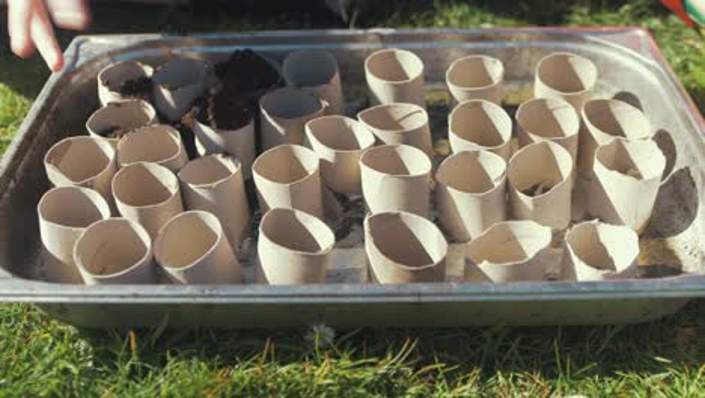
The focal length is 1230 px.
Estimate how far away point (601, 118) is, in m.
0.892
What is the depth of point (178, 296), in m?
0.725
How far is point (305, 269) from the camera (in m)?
0.756
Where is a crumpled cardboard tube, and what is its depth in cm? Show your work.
Position in the image: (67, 228)
Endpoints: (53, 281), (77, 187)
Span in the image = sqrt((77 - 53)^2 + (281 - 187)^2) = 97 px
True span ≈ 6.3 cm
Distance from the camera = focal length * true span / span in the image = 1230 * 6.3 / 97 = 79.9 cm
